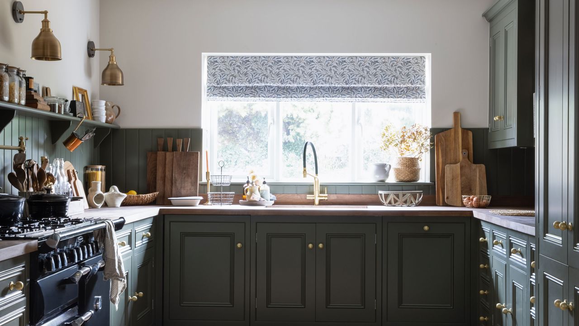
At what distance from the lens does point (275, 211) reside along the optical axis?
3318mm

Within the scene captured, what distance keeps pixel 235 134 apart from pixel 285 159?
0.49m

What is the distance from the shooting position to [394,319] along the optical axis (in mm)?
3326

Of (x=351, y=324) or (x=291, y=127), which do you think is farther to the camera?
(x=291, y=127)

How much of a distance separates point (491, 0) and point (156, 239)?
3.28m

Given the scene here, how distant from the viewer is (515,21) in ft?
11.0

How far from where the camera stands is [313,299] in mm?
3350

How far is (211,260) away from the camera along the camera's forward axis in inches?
133

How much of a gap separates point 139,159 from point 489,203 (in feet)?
9.47

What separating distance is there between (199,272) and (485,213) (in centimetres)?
199

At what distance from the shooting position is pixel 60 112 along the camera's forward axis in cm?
304

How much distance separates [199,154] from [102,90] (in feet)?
3.27

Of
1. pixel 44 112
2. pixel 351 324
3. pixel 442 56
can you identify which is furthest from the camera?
pixel 442 56

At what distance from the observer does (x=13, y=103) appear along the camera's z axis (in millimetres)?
2564

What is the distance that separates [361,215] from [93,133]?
6.68 feet

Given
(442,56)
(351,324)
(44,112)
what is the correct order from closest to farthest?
1. (44,112)
2. (351,324)
3. (442,56)

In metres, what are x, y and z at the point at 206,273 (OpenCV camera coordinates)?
(-0.59, 0.78, 3.38)

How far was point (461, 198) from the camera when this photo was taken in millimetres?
3775

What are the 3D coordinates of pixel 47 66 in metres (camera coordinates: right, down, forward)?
(-1.62, -0.65, 3.18)

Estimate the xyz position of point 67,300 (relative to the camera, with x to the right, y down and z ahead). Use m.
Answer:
(-0.95, 0.59, 2.04)

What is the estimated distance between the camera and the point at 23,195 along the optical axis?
2.63 meters

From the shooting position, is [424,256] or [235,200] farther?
[235,200]
